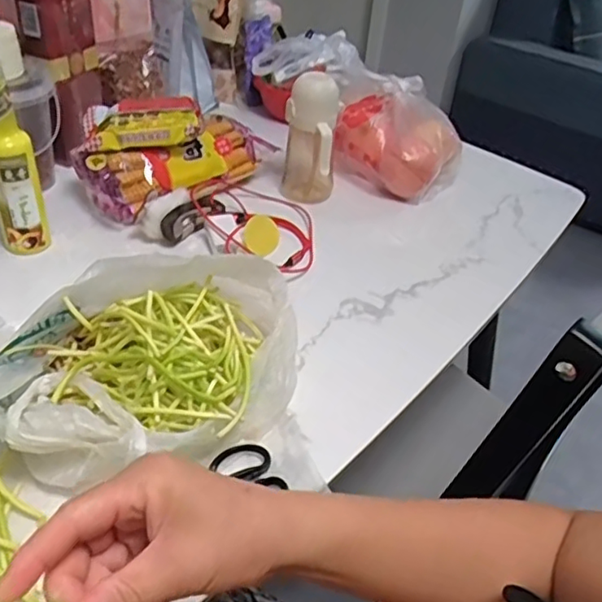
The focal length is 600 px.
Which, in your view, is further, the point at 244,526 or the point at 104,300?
the point at 104,300

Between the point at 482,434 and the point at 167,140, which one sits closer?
the point at 167,140

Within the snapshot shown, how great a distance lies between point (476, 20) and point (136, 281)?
1.993m

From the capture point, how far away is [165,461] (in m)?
0.291

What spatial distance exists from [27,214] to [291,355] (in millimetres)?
363

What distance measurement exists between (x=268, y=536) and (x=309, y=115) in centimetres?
61.9

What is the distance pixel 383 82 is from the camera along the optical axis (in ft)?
2.998

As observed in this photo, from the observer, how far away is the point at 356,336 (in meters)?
0.689

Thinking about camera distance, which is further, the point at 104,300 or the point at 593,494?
the point at 593,494

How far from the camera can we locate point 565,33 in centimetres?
204.0

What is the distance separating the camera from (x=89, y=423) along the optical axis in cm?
45.0

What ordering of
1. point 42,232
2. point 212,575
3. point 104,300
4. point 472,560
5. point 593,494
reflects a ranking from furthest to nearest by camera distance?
point 593,494
point 42,232
point 104,300
point 472,560
point 212,575

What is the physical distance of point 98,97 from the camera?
2.995 feet

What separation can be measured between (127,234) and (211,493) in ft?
1.780

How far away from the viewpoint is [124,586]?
26.0 centimetres

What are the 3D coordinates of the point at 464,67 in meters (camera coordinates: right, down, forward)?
(0.624, -0.890, 2.286)

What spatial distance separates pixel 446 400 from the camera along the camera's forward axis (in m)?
0.866

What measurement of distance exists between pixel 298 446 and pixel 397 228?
19.14 inches

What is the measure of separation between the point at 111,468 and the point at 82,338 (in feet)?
0.565

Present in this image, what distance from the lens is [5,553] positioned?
0.422m

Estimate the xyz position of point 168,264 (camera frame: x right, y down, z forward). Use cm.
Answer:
(-12.2, -3.3, 55.3)

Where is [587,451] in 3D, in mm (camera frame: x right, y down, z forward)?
(693, 363, 1453)

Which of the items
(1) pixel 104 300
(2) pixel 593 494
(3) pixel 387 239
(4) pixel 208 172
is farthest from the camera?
(2) pixel 593 494
